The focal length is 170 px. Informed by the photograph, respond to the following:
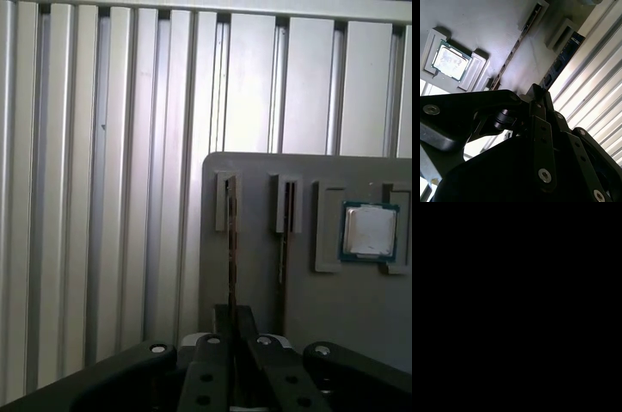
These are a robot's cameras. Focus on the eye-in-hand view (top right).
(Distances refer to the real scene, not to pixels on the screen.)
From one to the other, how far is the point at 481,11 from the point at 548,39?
78mm

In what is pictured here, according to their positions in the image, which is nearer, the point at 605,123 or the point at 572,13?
the point at 572,13

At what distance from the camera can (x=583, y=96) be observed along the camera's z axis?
23.2 centimetres

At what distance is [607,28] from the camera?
0.18 meters

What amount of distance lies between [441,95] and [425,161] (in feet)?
0.10

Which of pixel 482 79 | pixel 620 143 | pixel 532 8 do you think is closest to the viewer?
pixel 532 8

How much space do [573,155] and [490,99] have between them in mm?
56

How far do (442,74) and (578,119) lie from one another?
0.654 ft

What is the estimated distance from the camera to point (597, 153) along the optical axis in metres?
0.10

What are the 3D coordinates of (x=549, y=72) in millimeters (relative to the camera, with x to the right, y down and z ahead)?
(25, -25, 144)

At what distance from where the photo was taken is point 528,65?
205 millimetres

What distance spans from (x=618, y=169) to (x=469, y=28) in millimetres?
189

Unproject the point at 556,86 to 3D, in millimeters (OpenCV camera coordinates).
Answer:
(49, -20, 225)

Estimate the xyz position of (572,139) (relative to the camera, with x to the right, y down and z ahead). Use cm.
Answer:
(2.9, 2.2, 9.2)

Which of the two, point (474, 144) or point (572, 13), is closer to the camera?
point (572, 13)

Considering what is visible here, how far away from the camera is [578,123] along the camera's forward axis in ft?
0.84

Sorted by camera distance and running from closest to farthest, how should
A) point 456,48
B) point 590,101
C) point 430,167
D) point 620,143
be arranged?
1. point 430,167
2. point 456,48
3. point 590,101
4. point 620,143

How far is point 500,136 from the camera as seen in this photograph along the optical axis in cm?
27.8

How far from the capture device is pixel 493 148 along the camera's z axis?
0.08 m

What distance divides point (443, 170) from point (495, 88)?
16.2cm

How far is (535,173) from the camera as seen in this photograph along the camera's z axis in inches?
2.40

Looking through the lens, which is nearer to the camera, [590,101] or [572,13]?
[572,13]

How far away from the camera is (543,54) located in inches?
7.76
